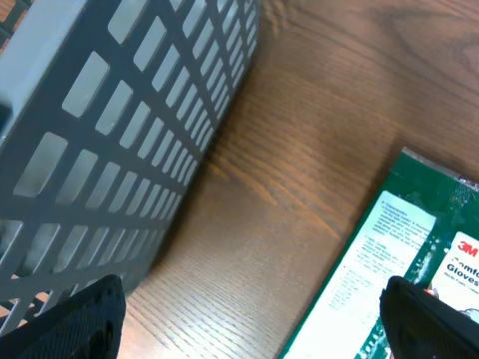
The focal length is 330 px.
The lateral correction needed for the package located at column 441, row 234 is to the right.
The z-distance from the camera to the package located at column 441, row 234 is 0.281 m.
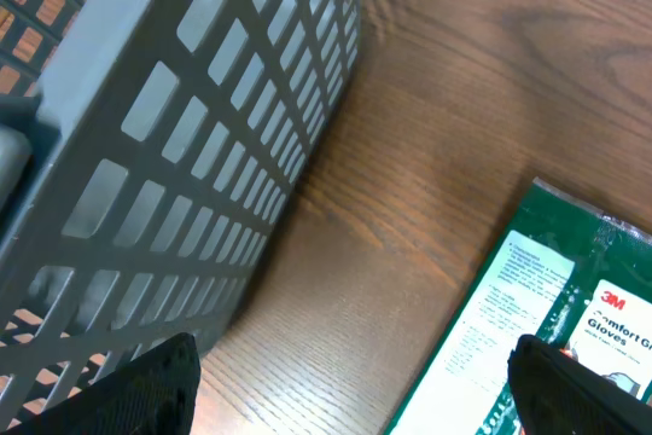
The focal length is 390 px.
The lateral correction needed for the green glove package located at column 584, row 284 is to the right.
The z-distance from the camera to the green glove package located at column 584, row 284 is 0.280 m.
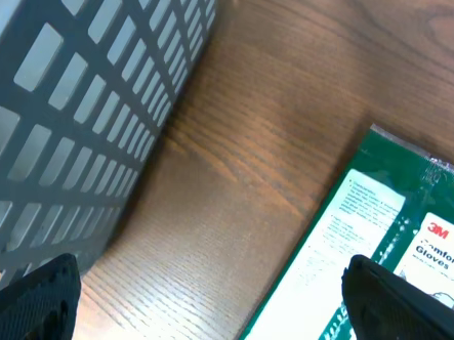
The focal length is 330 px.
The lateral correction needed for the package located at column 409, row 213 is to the right.
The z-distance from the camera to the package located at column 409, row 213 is 0.279 m.
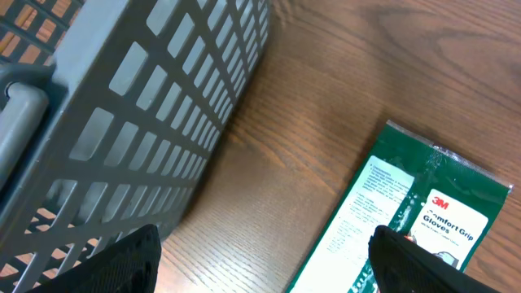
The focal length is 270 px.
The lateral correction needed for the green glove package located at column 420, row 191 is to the right.
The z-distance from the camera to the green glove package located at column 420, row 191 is 0.280 m.
